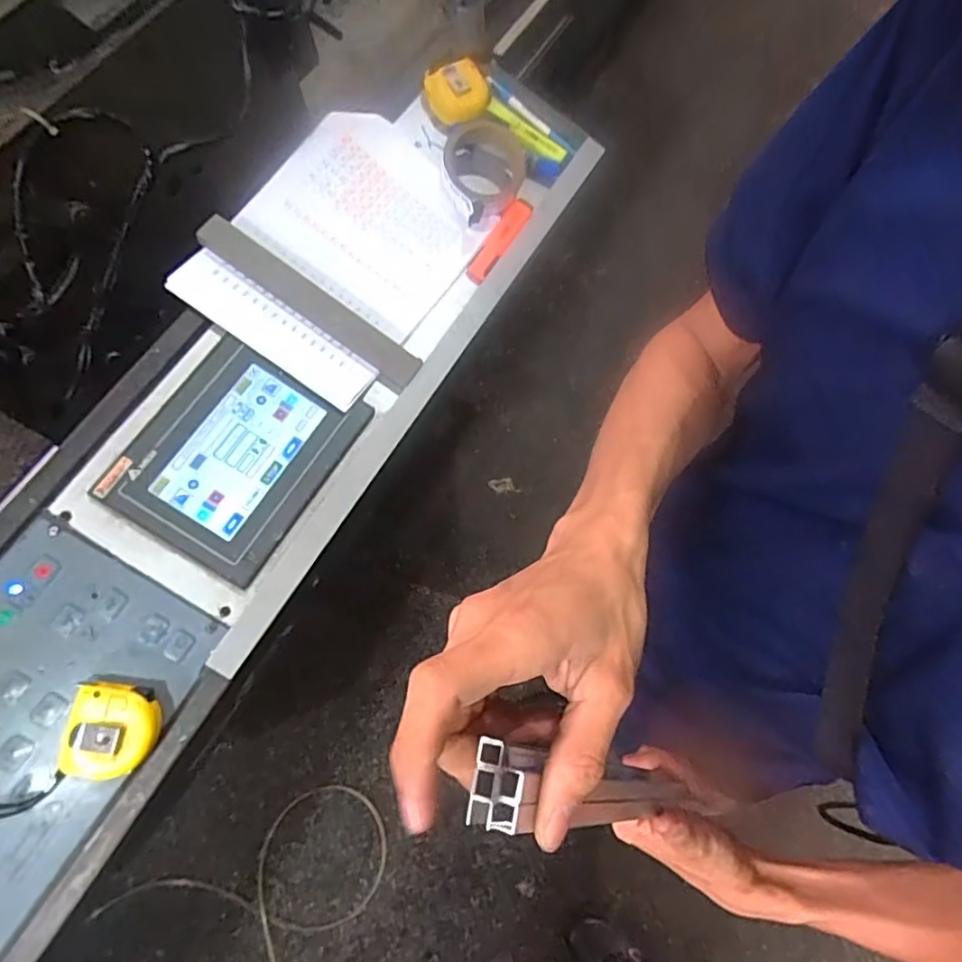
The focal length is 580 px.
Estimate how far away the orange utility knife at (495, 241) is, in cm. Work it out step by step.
Edges: (526, 202), (469, 279)
Real size across the line of sight: about 11.1 cm
Apparent size = sqrt((526 - 469)^2 + (279 - 202)^2) = 96 px
Distance = focal length * real size / apparent size = 580 * 11.1 / 96 = 67.1 cm
